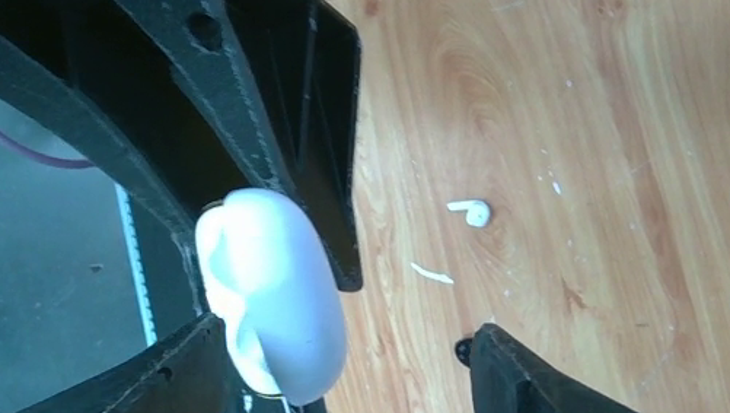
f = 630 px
Camera distance of the spot at pixel (x=432, y=132)?
=> 0.465 meters.
The spot at pixel (x=241, y=148) to the spot at pixel (x=414, y=282), how far?
=> 0.323 meters.
depth from camera for the spot at pixel (x=134, y=28)
=> 0.171 meters.
I want to know how far the spot at pixel (x=198, y=242) is from the spot at pixel (x=582, y=116).
=> 0.328 meters.
Would the spot at pixel (x=414, y=282) be farther from the viewpoint than the spot at pixel (x=198, y=242)?
=> Yes.
